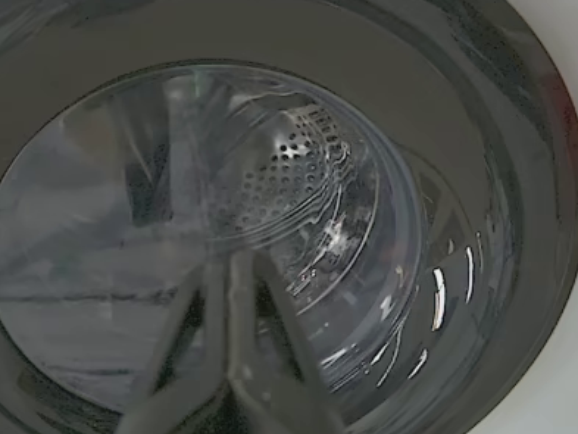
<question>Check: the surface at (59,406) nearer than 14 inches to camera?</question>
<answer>No</answer>
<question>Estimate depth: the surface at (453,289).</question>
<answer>21.7 inches</answer>
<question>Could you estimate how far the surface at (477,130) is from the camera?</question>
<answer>18.9 inches</answer>
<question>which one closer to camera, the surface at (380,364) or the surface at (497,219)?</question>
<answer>The surface at (497,219)</answer>
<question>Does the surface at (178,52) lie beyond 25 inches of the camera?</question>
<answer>No</answer>
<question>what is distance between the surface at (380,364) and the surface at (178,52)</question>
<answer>12.1 inches</answer>
